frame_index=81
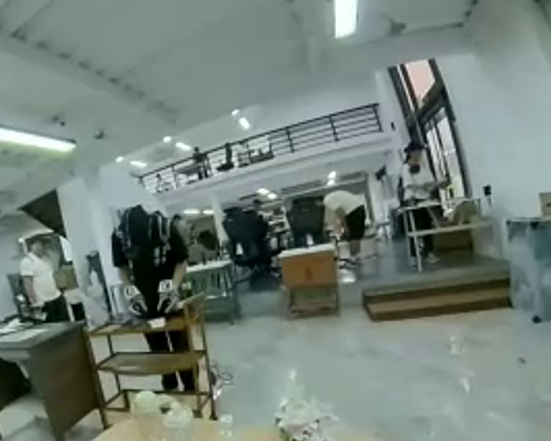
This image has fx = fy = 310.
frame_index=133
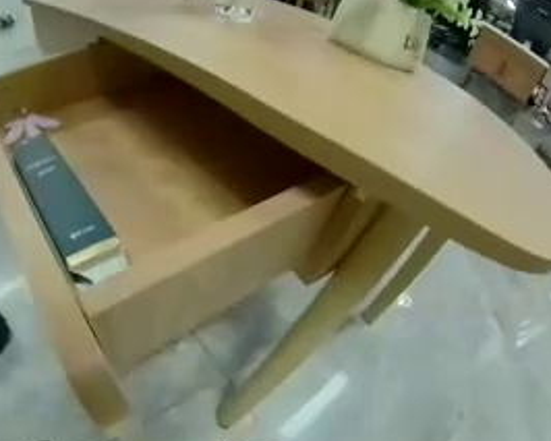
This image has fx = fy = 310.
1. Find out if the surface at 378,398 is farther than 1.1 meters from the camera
no
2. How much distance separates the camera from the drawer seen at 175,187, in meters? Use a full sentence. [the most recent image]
The drawer seen at 175,187 is at a depth of 0.27 meters.
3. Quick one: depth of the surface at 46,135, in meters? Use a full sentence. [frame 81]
The camera sees the surface at 46,135 at a depth of 2.57 meters.
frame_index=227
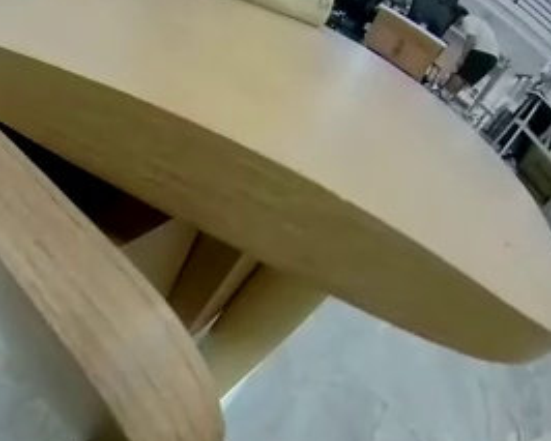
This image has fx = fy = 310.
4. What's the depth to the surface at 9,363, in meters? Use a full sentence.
The camera's distance to the surface at 9,363 comes out to 0.30 meters.
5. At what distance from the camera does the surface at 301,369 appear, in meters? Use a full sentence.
The camera sees the surface at 301,369 at a depth of 0.58 meters.
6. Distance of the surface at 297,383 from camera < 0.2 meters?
no
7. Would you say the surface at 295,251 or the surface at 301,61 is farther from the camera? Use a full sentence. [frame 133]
Of the surface at 295,251 and the surface at 301,61, the camera is farther from the surface at 301,61.
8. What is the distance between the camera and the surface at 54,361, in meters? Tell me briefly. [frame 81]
The surface at 54,361 sits 1.21 meters from the camera.
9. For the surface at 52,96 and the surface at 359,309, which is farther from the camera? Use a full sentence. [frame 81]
Of the surface at 52,96 and the surface at 359,309, the one with the larger depth is the surface at 359,309.
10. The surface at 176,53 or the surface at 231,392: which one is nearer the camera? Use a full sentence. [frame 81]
Out of the surface at 176,53 and the surface at 231,392, closest to the camera is the surface at 231,392.
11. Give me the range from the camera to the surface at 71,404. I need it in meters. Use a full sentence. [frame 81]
The camera's distance to the surface at 71,404 comes out to 1.23 meters.
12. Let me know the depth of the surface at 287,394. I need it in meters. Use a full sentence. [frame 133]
The range from the camera to the surface at 287,394 is 0.52 meters.
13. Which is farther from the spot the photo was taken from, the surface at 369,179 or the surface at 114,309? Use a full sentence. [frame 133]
Comparing the surface at 114,309 and the surface at 369,179, the more distant object is the surface at 369,179.
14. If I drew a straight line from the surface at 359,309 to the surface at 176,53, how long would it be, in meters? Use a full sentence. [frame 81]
Measured in 3D, the distance from the surface at 359,309 to the surface at 176,53 is 3.20 meters.
